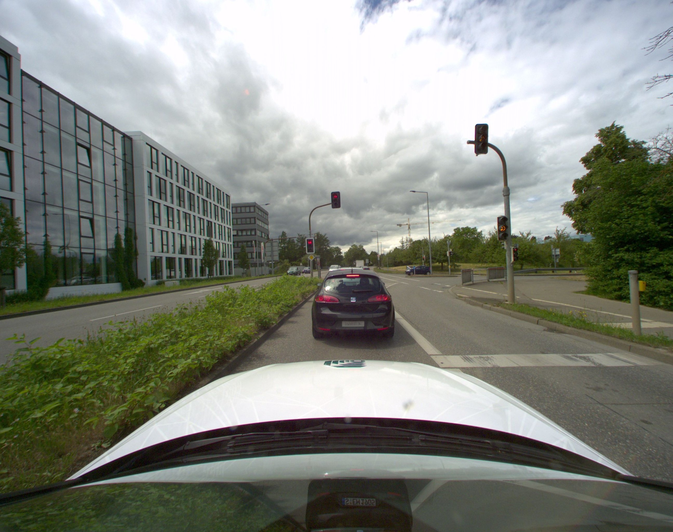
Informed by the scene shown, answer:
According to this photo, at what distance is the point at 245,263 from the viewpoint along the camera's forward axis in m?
47.0

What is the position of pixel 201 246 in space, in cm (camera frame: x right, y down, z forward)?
(-2382, -298, 4280)

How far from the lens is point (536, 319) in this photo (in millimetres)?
6309

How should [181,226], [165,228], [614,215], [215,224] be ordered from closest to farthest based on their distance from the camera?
[614,215]
[165,228]
[181,226]
[215,224]

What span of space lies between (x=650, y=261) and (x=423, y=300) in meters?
7.33

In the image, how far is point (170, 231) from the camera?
35.1 m

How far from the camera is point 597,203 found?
11.6 meters

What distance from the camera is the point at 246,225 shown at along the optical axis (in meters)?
73.2

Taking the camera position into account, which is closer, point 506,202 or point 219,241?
point 506,202

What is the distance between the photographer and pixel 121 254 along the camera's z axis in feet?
92.9

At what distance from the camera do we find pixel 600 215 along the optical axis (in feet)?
34.4

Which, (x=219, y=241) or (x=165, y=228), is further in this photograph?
(x=219, y=241)

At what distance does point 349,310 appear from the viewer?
486 cm

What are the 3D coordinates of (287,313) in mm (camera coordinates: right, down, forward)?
(-1589, 1444, 7508)

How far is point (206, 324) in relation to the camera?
4.81 metres

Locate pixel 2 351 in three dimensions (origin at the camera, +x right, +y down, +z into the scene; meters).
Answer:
(-6.72, 1.70, 5.01)

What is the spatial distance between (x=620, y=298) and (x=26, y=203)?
3662 centimetres

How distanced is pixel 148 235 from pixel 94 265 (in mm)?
6829

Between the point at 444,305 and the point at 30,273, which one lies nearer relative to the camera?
the point at 444,305

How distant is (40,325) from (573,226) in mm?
29125

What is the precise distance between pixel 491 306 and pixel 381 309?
5.23 meters

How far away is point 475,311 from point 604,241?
7799 mm

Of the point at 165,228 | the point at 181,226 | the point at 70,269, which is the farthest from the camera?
the point at 181,226
